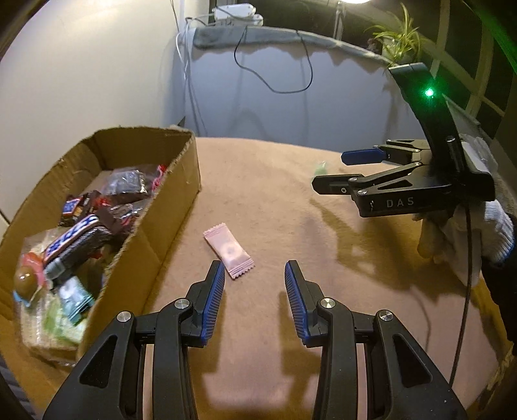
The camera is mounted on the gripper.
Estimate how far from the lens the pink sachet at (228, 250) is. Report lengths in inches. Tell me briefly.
Close to 6.2 inches.

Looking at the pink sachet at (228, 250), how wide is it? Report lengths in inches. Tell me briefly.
I'd estimate 0.8 inches.

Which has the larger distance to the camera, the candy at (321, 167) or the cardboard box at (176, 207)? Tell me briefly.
The candy, I'd say.

